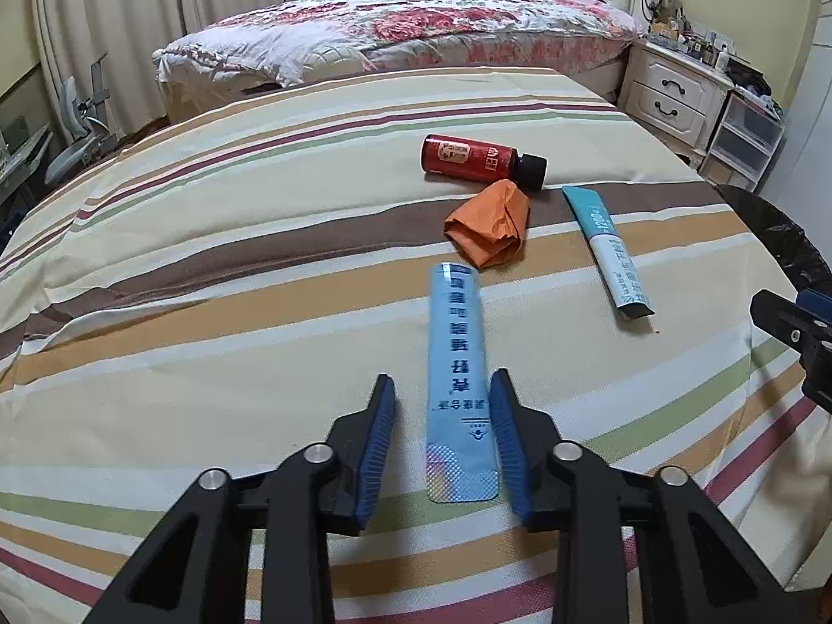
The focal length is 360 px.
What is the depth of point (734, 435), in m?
0.110
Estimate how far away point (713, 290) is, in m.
0.159
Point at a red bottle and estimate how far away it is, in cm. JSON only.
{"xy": [478, 160], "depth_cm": 19.1}
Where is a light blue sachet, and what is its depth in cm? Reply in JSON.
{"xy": [459, 383], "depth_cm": 12.2}
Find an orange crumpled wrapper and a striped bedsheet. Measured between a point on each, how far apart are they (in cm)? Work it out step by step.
Orange crumpled wrapper: at (487, 225), depth ≈ 16.1 cm
Striped bedsheet: at (202, 266), depth ≈ 16.3 cm
Gap in the image plane ≈ 15.0 cm
Depth gap = 16.3 - 16.1 = 0.2 cm
Distance = √(gap in the image plane² + depth gap²) = √(15.0² + 0.2²) = 15.0 cm
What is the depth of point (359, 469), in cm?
7.5
